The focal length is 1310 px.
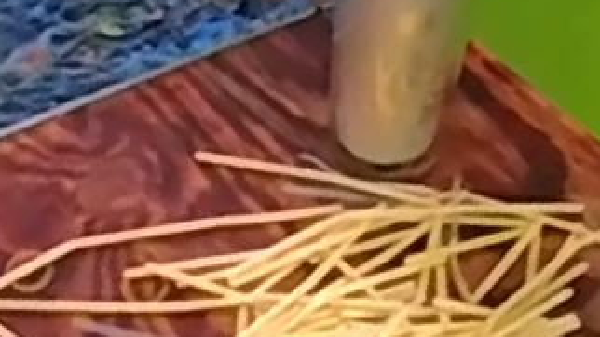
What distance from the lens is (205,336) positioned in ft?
1.98

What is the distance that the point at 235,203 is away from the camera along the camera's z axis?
0.65m

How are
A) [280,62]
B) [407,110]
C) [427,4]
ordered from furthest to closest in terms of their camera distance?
[280,62]
[407,110]
[427,4]

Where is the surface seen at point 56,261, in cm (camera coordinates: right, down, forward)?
(-11.3, 4.3, 62.2)

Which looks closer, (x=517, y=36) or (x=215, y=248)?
(x=215, y=248)

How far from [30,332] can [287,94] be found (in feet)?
0.63

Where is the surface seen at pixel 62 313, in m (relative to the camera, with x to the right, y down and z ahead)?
(-0.107, 0.065, 0.604)

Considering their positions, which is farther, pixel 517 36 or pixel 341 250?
pixel 517 36

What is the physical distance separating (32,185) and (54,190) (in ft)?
0.04

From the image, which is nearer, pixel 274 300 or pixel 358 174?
pixel 274 300

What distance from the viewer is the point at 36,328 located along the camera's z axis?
0.60m

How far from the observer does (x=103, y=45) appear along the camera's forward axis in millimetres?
998

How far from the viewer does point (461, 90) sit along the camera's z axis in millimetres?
702

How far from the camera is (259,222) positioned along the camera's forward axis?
0.64 m

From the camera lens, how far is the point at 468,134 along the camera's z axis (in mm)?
689

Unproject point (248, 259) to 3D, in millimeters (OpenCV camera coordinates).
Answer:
(-24, 43, 622)

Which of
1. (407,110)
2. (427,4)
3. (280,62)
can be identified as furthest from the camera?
(280,62)

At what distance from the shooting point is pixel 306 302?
1.961 feet

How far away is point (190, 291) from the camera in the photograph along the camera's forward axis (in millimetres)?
616

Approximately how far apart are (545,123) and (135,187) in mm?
224

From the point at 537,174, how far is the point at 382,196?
0.299 feet

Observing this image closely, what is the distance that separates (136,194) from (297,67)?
119 mm

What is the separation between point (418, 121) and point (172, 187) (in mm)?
126
